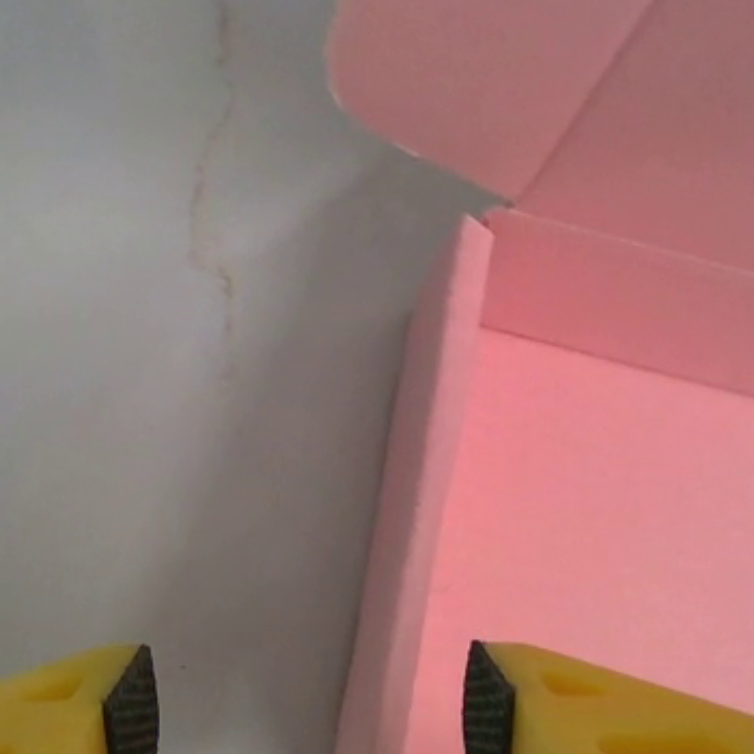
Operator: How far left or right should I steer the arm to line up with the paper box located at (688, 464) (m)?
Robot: Probably 0.079 meters right.
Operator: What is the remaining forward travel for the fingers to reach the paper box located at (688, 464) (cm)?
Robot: Estimated 8.2 centimeters.
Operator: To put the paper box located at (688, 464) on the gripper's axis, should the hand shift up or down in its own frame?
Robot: It's down in the gripper's frame.
